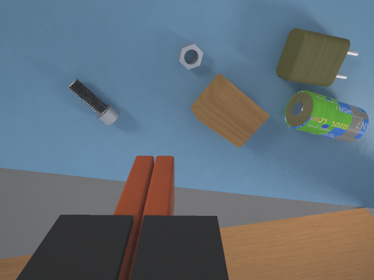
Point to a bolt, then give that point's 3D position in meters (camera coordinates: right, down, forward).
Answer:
[94,102], at (-0.066, -0.027, 0.185)

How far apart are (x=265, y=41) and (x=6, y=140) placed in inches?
8.41

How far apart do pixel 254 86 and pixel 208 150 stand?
70mm

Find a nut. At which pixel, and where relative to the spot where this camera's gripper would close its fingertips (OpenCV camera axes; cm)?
[196, 57], offset (1.9, -7.4, 9.4)

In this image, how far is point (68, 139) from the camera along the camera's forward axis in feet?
0.679

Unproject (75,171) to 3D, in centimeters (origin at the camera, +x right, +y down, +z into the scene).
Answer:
(-9.7, 2.7, 22.2)

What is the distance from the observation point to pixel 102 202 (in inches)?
9.79

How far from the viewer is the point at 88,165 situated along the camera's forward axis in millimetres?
223

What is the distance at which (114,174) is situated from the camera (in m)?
0.233

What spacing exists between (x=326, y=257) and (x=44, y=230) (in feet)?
6.205

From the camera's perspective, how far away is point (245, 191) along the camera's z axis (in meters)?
0.278

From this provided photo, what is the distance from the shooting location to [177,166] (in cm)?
24.3

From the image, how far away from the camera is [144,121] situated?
213mm

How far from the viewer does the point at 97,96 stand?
19.5 cm

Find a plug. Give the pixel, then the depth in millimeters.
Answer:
(313, 57), 193 millimeters

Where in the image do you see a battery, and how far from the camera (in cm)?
(325, 117), 20.9 cm

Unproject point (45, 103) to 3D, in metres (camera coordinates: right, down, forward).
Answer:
(-0.104, -0.027, 0.189)

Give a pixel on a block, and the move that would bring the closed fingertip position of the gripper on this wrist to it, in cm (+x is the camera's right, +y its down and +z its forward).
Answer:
(228, 111), offset (4.3, -3.5, 10.1)

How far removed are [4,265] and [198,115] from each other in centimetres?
139.3

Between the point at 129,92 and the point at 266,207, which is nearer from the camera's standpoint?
the point at 129,92

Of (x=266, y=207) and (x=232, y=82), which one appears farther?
(x=266, y=207)
